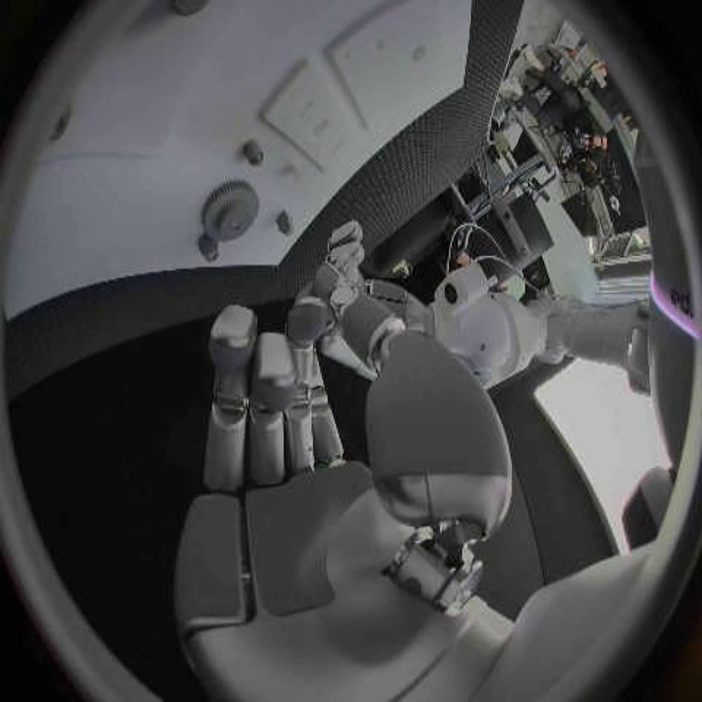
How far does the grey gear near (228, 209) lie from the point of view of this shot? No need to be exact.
6 inches
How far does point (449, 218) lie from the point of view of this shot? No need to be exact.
44 inches
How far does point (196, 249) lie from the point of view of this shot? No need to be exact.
7 inches
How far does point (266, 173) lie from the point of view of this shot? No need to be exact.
6 inches
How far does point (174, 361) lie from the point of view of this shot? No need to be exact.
11 inches
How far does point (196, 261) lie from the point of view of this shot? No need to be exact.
7 inches
